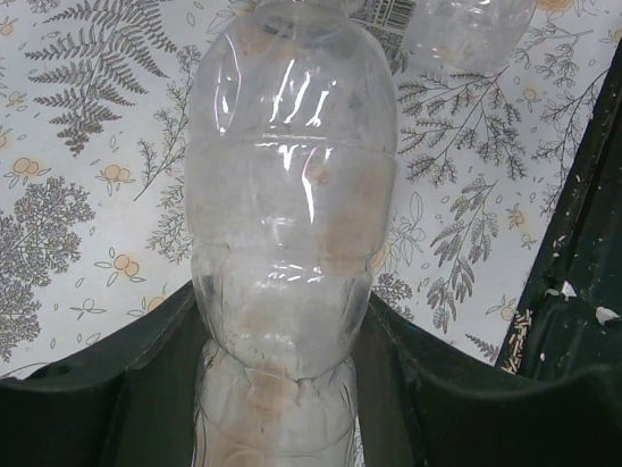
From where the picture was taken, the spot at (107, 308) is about 26.1 cm away.
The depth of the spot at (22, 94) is 29.2 cm.
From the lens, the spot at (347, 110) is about 9.7 cm away.
